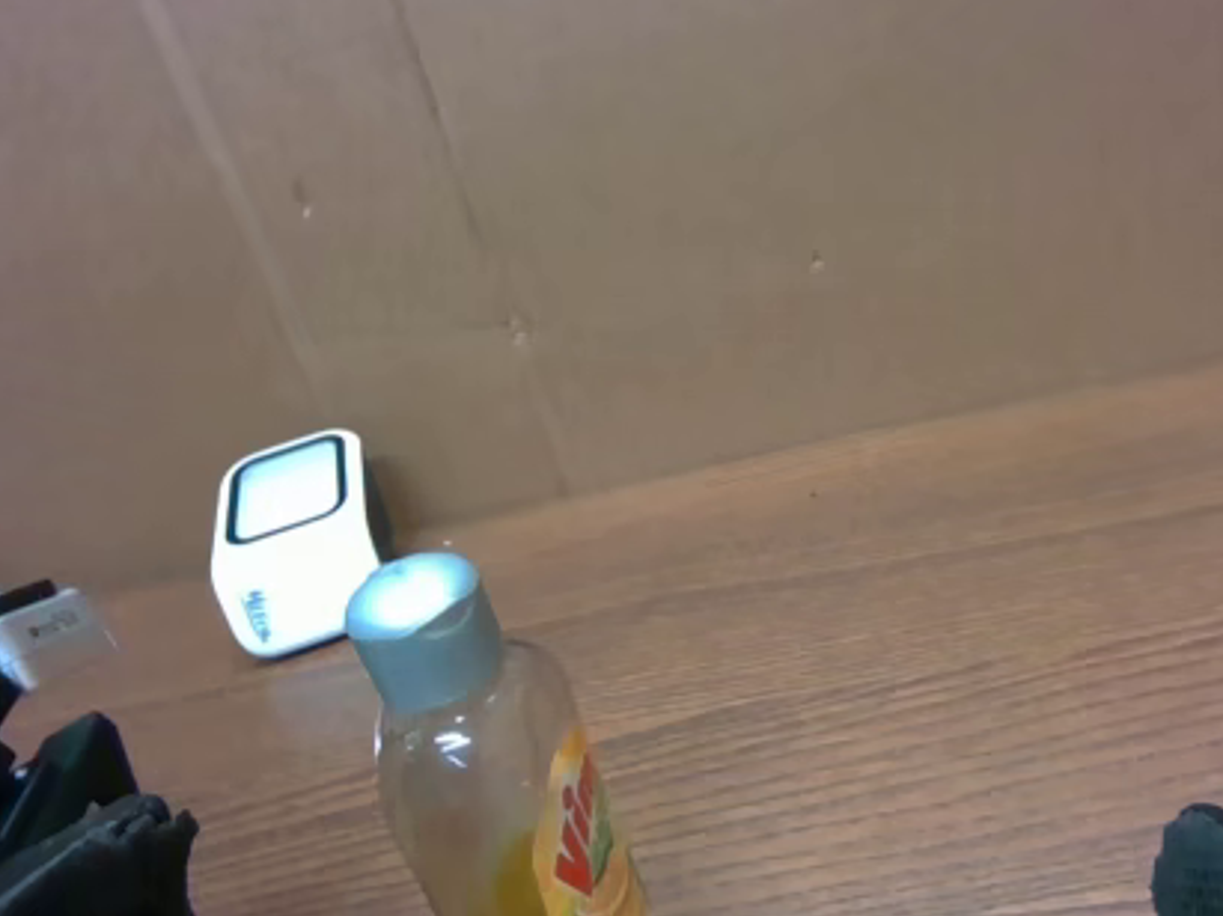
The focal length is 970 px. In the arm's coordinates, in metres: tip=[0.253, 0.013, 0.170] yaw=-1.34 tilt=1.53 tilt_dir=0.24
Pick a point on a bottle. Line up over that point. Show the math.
Bottle: pixel (498, 810)
Where the gripper would land: below the picture
Offset right in the picture ≈ -0.066 m
Offset up in the picture ≈ 0.094 m
Picture right, in the arm's axes = (cos(yaw), sin(yaw)) = (cos(-1.34), sin(-1.34)) = (0.229, -0.973)
Picture up, in the arm's axes = (-sin(yaw), cos(yaw)) = (0.973, 0.229)
Move = offset right × picture right + offset up × picture up = -0.066 × (0.229, -0.973) + 0.094 × (0.973, 0.229) = (0.076, 0.086) m
New position = tip + move = (0.253, 0.013) + (0.076, 0.086) = (0.329, 0.099) m
Distance to move = √(0.076² + 0.086²) = 0.115 m
Already lined up (within 0.02 m)? 0.115 ≥ 0.02, so no
